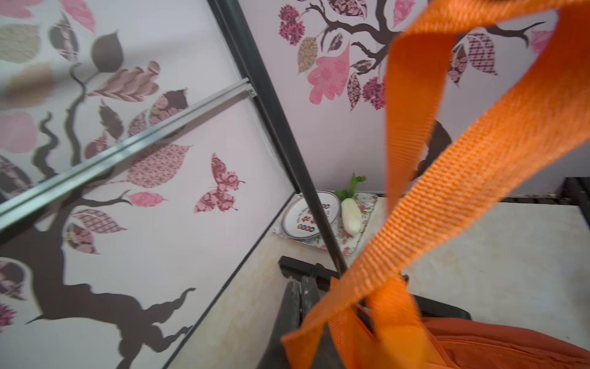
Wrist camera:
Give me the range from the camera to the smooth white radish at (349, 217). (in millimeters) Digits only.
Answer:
559
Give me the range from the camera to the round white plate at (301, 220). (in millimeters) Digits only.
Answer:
673
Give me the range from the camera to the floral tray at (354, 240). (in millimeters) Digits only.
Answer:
536
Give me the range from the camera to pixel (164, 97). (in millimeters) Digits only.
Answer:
526
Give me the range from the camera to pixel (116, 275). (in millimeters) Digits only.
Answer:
450
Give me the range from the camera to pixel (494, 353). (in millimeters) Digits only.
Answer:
262
